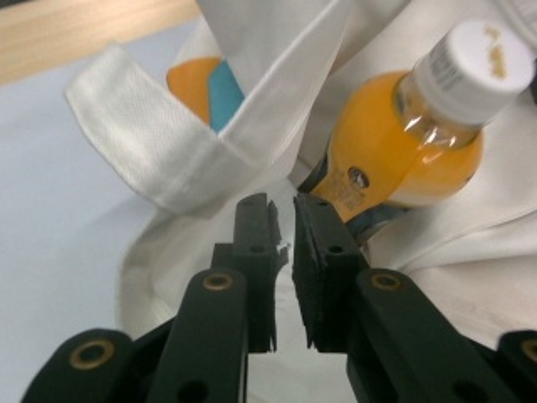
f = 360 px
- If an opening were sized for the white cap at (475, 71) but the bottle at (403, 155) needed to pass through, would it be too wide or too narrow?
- Too narrow
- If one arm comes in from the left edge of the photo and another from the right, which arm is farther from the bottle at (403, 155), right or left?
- Left
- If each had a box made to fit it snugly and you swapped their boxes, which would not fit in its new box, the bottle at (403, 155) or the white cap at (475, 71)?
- The bottle
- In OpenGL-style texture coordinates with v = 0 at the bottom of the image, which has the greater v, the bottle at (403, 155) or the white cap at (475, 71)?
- The white cap
